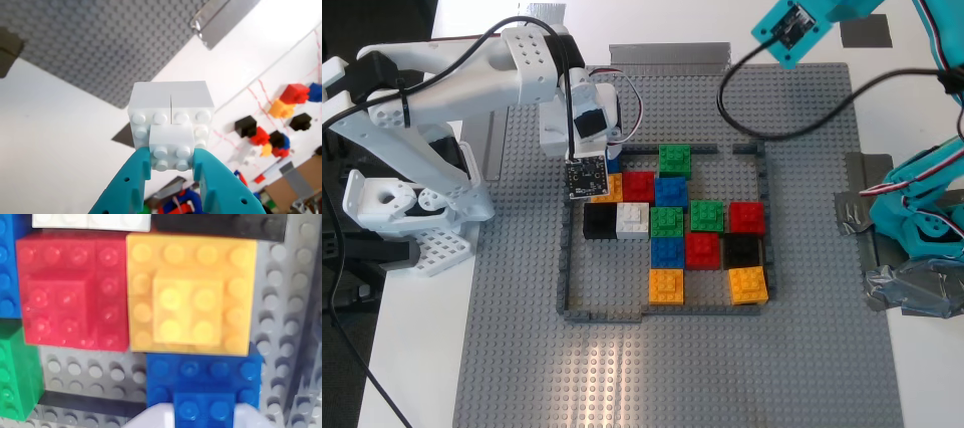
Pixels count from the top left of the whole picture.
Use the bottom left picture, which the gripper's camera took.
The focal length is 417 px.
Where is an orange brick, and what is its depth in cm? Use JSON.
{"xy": [191, 295], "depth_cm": 9.7}
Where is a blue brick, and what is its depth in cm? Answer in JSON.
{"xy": [204, 386], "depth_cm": 11.8}
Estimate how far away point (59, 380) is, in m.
0.147
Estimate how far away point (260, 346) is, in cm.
13.5
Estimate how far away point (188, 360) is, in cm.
11.8
